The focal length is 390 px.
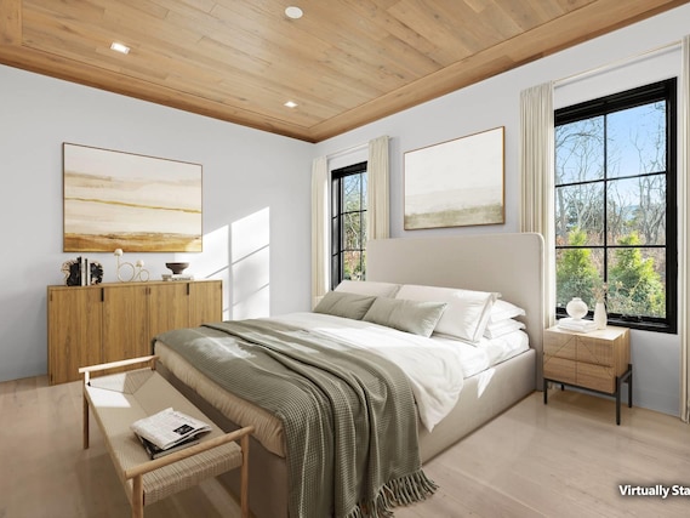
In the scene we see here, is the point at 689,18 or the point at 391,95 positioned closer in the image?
the point at 689,18

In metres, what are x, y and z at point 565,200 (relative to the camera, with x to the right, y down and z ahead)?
(1.81, -0.48, 3.16)

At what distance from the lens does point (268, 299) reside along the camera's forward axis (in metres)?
5.16

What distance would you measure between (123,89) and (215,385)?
3378mm

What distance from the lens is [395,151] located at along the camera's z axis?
14.5ft

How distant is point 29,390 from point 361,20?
12.6 ft

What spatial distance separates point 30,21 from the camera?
277 cm

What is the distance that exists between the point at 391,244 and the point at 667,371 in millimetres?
2508

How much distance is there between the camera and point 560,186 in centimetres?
318

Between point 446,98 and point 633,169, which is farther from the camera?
point 446,98

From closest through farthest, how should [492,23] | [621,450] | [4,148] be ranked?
[621,450], [492,23], [4,148]

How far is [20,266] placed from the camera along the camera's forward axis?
3515mm

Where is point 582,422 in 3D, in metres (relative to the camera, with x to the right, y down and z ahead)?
(1.55, 1.07, 2.50)

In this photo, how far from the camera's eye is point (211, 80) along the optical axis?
145 inches

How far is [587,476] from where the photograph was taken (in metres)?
1.91

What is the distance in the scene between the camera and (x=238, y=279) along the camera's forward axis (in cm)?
489

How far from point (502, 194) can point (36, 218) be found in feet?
13.6

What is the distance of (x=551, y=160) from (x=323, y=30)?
201cm

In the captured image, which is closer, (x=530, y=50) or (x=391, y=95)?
(x=530, y=50)

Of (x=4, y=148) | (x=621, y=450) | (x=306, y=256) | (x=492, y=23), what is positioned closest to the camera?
(x=621, y=450)

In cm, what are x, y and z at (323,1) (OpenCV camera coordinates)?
(-14, -165, 251)

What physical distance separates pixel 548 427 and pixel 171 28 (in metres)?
3.73

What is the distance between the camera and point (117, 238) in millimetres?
3970
